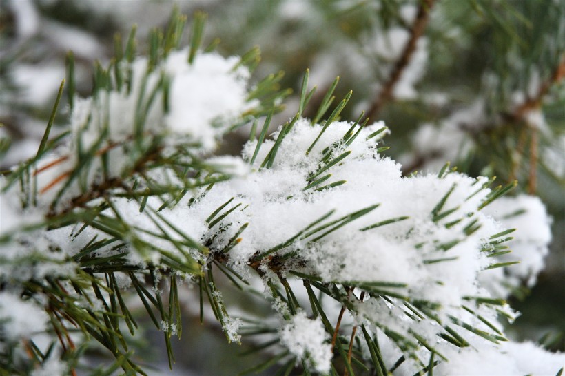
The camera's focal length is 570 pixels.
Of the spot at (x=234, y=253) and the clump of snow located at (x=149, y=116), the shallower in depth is the clump of snow located at (x=149, y=116).
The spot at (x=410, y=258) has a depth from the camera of 0.286 m.
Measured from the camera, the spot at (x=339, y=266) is 0.294 m away.
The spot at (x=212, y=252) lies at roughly 0.318 m from the camera.
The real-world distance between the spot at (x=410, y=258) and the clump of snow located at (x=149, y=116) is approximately 0.145 m.
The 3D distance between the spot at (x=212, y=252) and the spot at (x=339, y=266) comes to 0.073 m.
